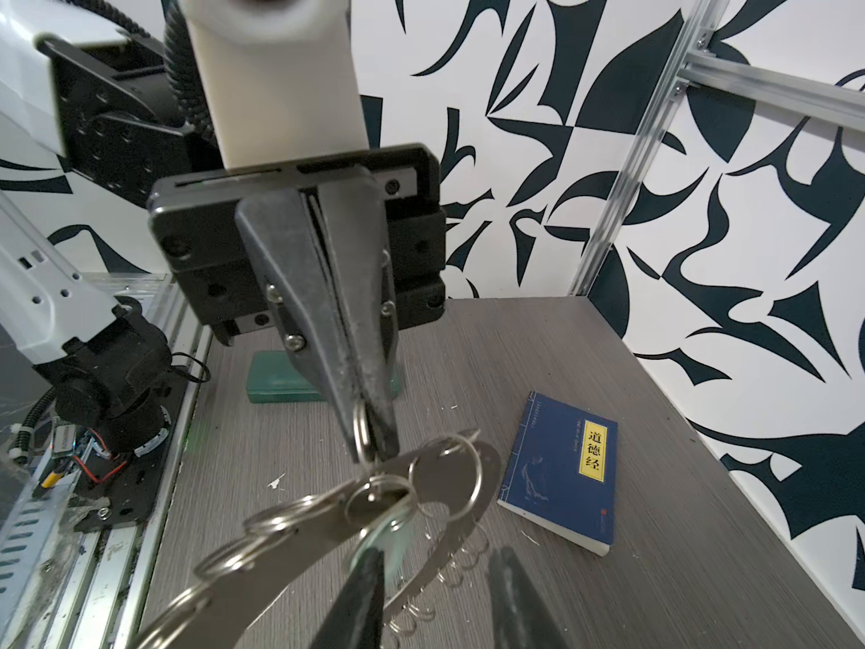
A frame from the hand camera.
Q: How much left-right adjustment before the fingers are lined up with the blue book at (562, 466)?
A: For the fingers to line up with the blue book at (562, 466), the hand should shift 0.160 metres right.
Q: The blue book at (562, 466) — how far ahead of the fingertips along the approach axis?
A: Only counting the approach direction, the blue book at (562, 466) is forward of the fingertip plane by 0.309 metres.
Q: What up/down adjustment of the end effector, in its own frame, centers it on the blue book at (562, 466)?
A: The up/down move of the end effector in its own frame that lines it up with the blue book at (562, 466) is 0.262 metres down.
